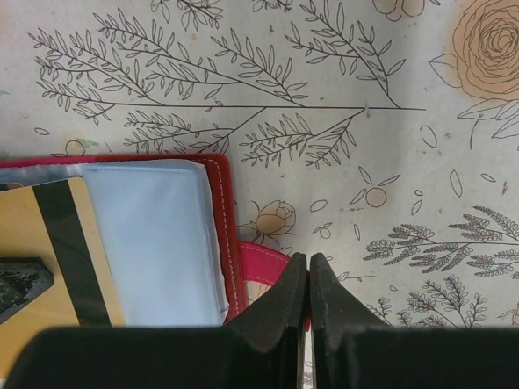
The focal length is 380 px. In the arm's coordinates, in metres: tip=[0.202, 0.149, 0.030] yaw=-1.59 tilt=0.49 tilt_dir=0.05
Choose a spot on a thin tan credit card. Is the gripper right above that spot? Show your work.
Thin tan credit card: pixel (26, 221)
Going straight down, the gripper lands at: (311, 231)
Offset right in the picture ≈ -0.120 m
Offset up in the picture ≈ 0.012 m
Picture right, in the arm's axes = (cos(yaw), sin(yaw)) = (cos(-1.59), sin(-1.59)) = (-0.019, -1.000)
Picture up, in the arm's axes = (-sin(yaw), cos(yaw)) = (1.000, -0.019)
Move = offset right · picture right + offset up · picture up = -0.120 · (-0.019, -1.000) + 0.012 · (1.000, -0.019) = (0.014, 0.120) m
New position = tip + move = (0.202, 0.149) + (0.014, 0.120) = (0.216, 0.269) m
Length of the move = √(0.014² + 0.120²) = 0.121 m
Lined up (within 0.02 m)? 0.121 ≥ 0.02, so no
